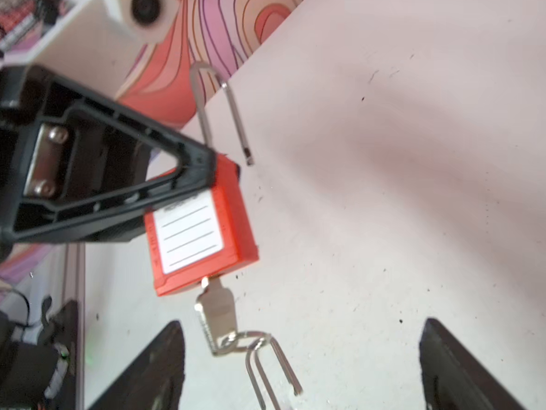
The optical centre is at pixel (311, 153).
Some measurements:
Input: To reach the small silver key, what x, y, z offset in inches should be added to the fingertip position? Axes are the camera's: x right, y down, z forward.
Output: (-1.2, 0.1, 1.0)
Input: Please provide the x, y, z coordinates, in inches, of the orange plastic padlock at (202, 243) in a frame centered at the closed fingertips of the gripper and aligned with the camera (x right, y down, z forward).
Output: (-1.4, -0.8, 1.1)
